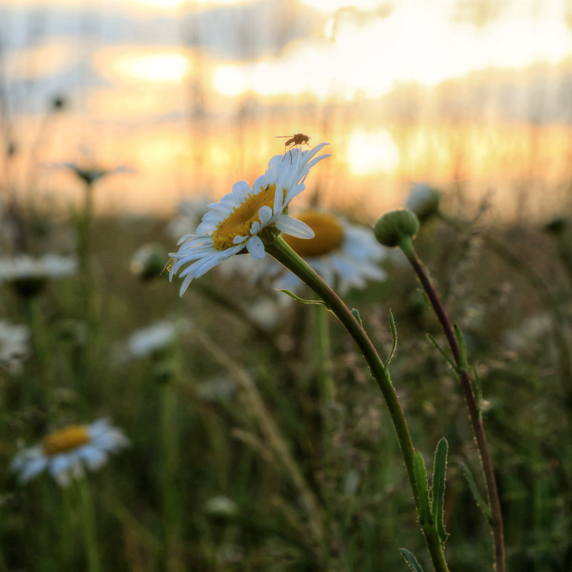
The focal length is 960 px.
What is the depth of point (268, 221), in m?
0.194
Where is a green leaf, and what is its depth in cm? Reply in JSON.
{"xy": [438, 488], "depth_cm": 18.1}
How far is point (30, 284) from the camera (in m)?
0.475
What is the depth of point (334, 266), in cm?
35.8
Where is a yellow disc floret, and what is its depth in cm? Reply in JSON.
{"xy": [243, 218], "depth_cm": 20.8}
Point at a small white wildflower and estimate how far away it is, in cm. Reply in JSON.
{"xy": [70, 452], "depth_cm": 37.3}
